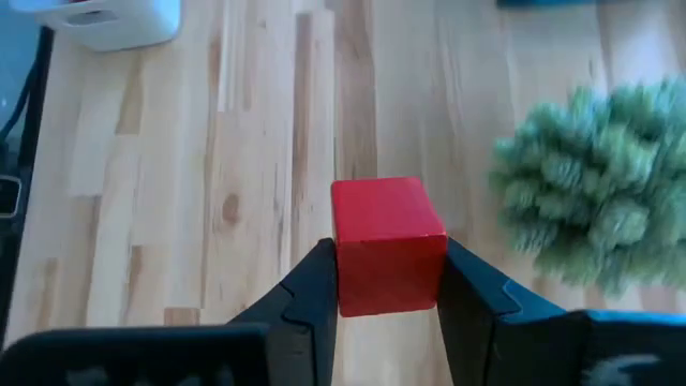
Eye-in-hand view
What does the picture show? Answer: A black two-fingered gripper holds a red cube above a light wooden surface.
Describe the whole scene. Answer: A red cube is held between two dark gripper fingers over a wooden surface with a striped grain. A bushy, pale green object sits on the right, and part of a white object is visible at the top left. A dark edge runs along the left side of the view.
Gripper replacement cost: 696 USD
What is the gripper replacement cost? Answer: The gripper replacement cost is 696 USD.
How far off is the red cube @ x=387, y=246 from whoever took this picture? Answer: 9.2 cm
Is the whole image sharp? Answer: No, it looks soft, and the bushy green object is blurry.
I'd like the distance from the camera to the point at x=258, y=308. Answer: 6.5 cm
